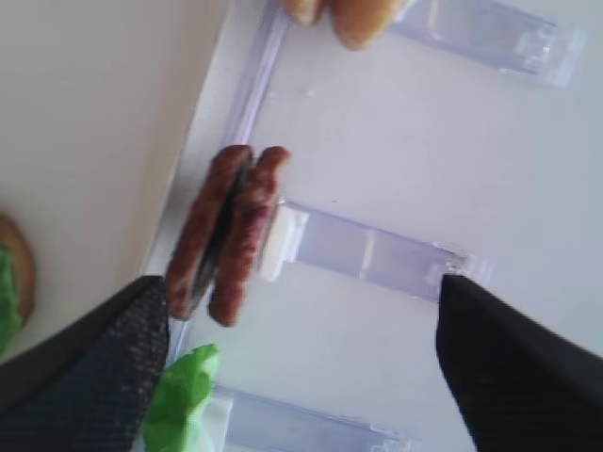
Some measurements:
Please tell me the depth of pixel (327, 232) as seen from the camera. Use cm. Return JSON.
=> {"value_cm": 28.5}
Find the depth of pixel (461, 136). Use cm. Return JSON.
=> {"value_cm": 27.8}
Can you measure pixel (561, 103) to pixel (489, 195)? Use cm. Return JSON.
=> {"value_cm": 6.8}
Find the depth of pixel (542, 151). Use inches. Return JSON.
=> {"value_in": 11.0}
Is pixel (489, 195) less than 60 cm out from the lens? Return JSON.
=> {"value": true}
